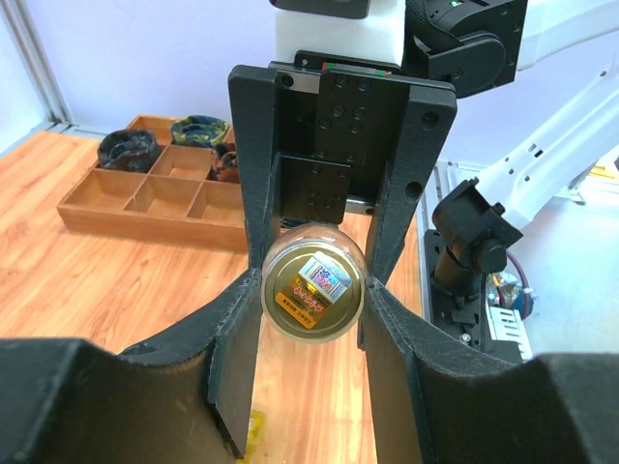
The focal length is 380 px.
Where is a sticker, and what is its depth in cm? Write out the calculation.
Location: (321, 282)
Opposite edges: (292, 314), (337, 264)
Apparent span = sqrt((337 - 292)^2 + (314 - 264)^2) = 67 px
Real span: about 2.6 cm
Depth = focal length * real span / apparent span = 380 * 2.6 / 67 = 14.7 cm
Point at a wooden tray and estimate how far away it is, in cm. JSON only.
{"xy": [170, 203], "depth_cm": 57.6}
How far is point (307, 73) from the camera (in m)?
0.173
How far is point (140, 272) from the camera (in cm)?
49.0
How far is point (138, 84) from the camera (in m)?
0.716
